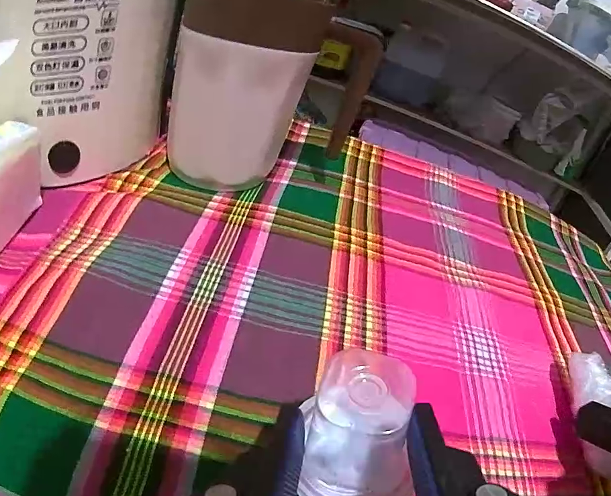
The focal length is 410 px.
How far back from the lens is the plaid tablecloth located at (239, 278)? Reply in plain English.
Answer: About 195 mm.
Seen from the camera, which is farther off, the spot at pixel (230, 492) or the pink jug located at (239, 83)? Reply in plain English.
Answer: The pink jug located at (239, 83) lies farther out.
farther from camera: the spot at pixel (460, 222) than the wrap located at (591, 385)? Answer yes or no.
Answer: yes
